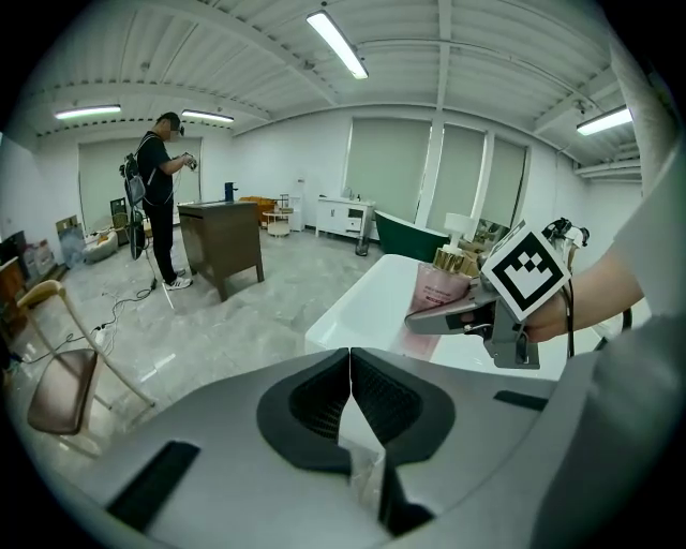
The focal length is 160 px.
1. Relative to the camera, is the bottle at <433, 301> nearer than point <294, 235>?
Yes.
